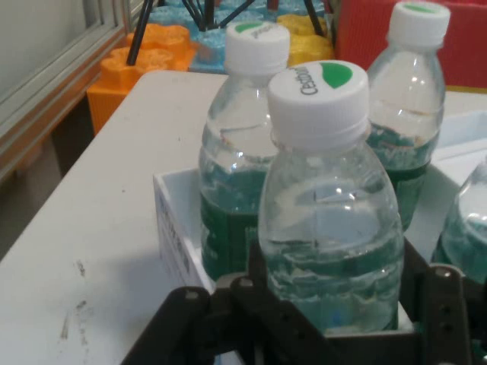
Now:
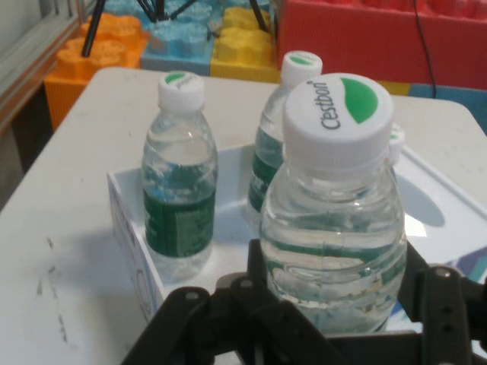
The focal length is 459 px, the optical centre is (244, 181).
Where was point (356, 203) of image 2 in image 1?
moved
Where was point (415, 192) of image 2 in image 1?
out of view
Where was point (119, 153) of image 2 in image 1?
[166, 161]
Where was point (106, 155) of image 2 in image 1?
[152, 163]
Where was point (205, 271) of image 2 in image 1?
hidden
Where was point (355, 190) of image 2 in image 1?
moved
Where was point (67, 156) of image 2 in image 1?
[106, 164]
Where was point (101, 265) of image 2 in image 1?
[144, 297]
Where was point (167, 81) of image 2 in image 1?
[239, 31]
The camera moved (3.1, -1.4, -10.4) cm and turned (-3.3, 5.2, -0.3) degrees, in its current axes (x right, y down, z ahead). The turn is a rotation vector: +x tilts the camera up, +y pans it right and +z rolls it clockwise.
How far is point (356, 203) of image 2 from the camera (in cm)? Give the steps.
Match in image 1: it moved, so can't triangulate
Estimated depth ~ 14.2 cm
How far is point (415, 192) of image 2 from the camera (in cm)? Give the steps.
Match in image 1: out of view, so can't triangulate
Estimated depth ~ 44.1 cm
